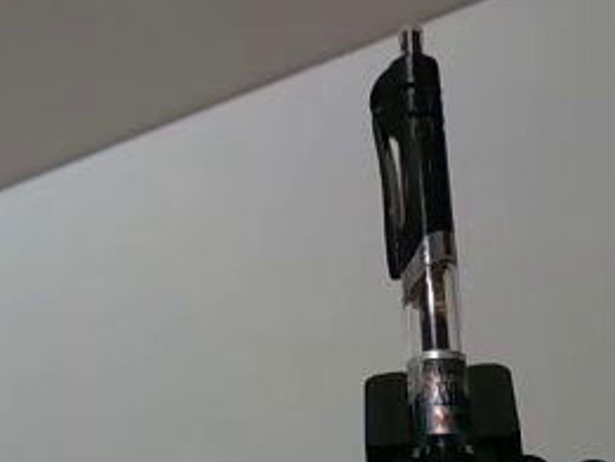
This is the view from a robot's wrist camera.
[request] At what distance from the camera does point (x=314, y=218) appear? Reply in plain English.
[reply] I'd say 40.4 centimeters.
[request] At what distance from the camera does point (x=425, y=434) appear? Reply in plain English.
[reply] I'd say 16.8 centimeters.
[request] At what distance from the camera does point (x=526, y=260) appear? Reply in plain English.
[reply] I'd say 36.0 centimeters.
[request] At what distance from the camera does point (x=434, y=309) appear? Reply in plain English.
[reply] I'd say 17.8 centimeters.
